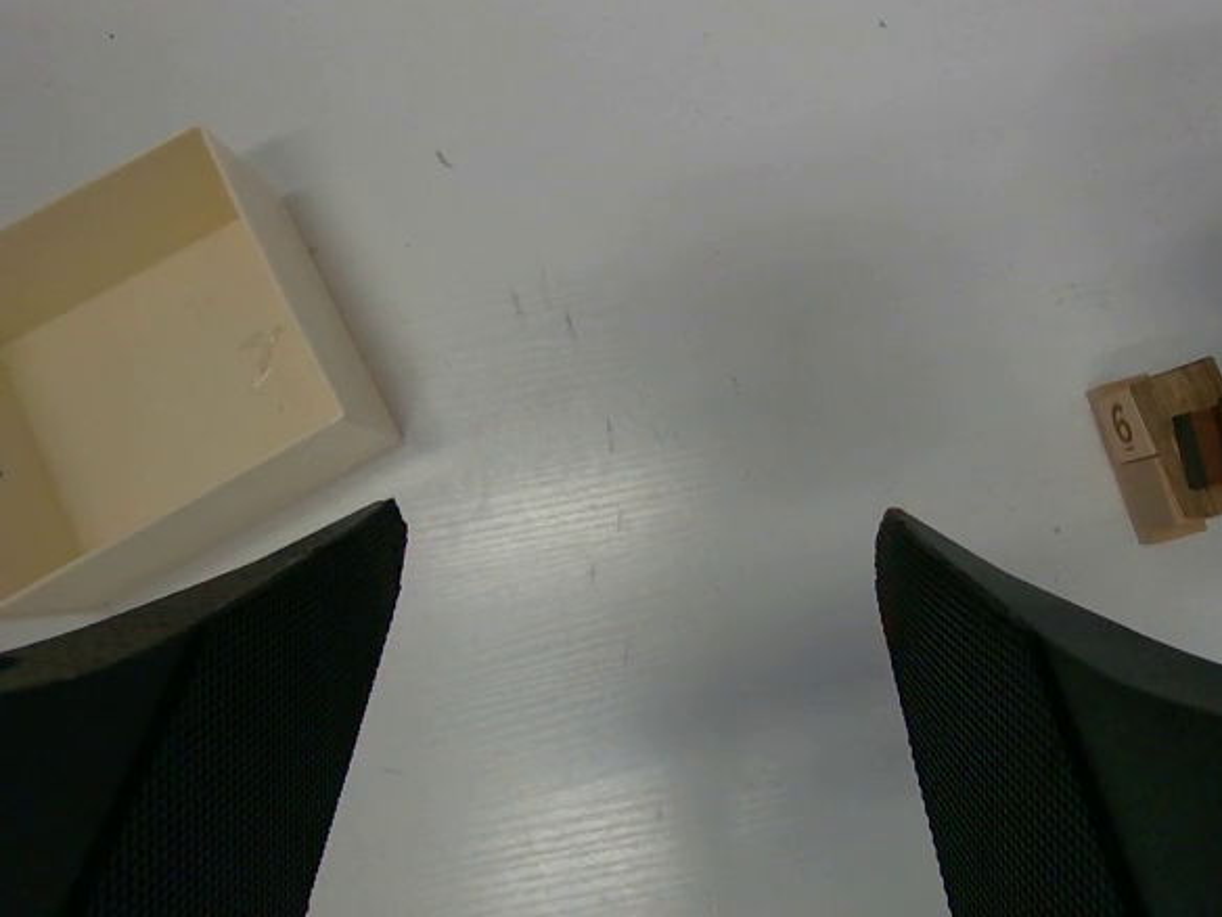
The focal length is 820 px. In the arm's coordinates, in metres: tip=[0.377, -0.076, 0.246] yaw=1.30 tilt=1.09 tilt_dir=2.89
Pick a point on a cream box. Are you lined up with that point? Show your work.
Cream box: at (147, 361)
Spot straight below the gripper: (676, 563)
Offset right in the picture ≈ -0.264 m
Offset up in the picture ≈ 0.096 m
Picture right, in the arm's axes = (cos(yaw), sin(yaw)) = (cos(1.30), sin(1.30)) = (0.267, 0.964)
Picture up, in the arm's axes = (-sin(yaw), cos(yaw)) = (-0.964, 0.267)
Move = offset right * picture right + offset up * picture up = -0.264 * (0.267, 0.964) + 0.096 * (-0.964, 0.267) = (-0.163, -0.229) m
New position = tip + move = (0.377, -0.076) + (-0.163, -0.229) = (0.214, -0.305) m
Distance to move = sqrt((-0.163)^2 + (-0.229)^2) = 0.281 m
Lined up (within 0.02 m)? 0.281 >= 0.02, so no
